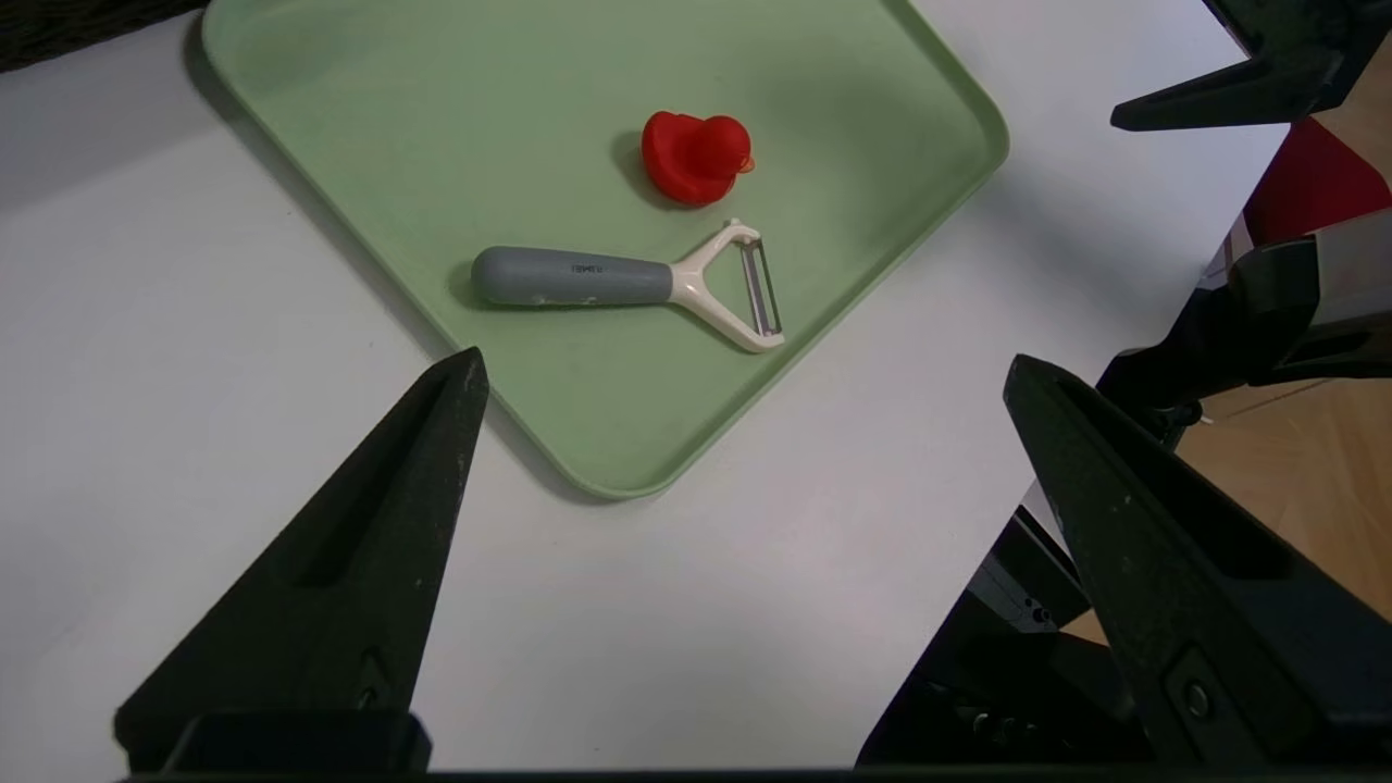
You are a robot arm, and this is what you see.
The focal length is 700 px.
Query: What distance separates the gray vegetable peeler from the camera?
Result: Its depth is about 276 millimeters.
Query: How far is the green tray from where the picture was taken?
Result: Estimated at 308 millimeters.
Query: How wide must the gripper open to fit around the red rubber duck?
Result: About 53 millimeters.
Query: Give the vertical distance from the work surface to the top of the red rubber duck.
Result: It reaches 44 millimeters.
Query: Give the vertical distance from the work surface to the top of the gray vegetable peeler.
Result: It reaches 25 millimeters.
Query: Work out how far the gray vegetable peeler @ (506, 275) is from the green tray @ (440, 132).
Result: I'd say 85 millimeters.
